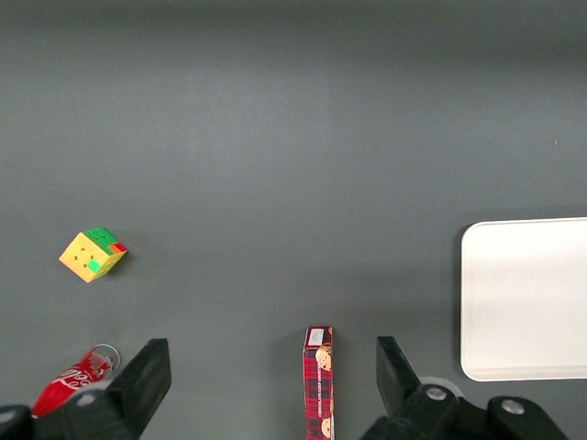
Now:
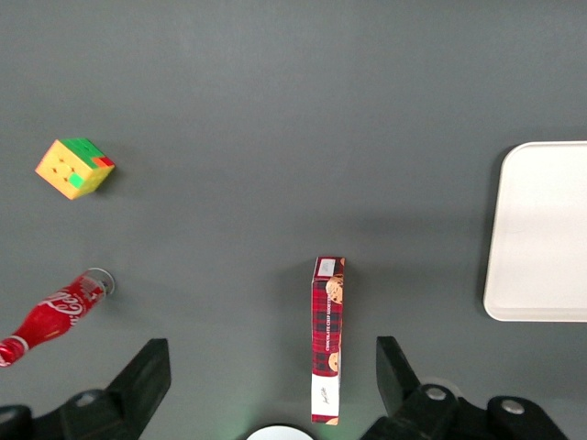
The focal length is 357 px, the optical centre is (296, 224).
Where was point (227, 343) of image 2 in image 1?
[225, 414]
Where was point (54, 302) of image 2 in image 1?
[66, 380]
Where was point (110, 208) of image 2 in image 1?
[120, 288]
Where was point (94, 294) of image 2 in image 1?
[102, 370]
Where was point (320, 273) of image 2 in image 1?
[310, 343]
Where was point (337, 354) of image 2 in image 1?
[330, 420]
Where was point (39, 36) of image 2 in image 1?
[72, 148]
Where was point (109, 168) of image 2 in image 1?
[122, 253]
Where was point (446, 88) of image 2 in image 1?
[407, 180]
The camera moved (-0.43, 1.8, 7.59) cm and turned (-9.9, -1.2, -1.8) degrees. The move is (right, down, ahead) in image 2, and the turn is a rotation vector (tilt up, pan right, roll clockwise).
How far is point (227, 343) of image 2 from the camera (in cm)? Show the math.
Same point in image 1: (225, 414)
Lens distortion: small
With the camera's turn undone = (225, 414) rotated by (9.9, 1.2, 1.8) degrees = (233, 338)
Disparity in x = 233 - 227 = 6 px, too small to triangulate
Estimated depth: about 59.1 cm
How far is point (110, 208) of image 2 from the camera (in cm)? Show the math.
Same point in image 1: (120, 288)
Lens distortion: small
With the camera's turn undone = (120, 288) rotated by (9.9, 1.2, 1.8) degrees = (131, 220)
Disparity in x = 131 - 110 = 21 px
Pixels from centre = 131 - 296 = -165 px
Depth = (focal length * move right - pixels from centre * move ahead) / disparity = (357 * (-0.43) - (-165) * 7.59) / 21 = (-153.51 - (-1252.35)) / 21 = 1098.84 / 21 = 52.3 cm
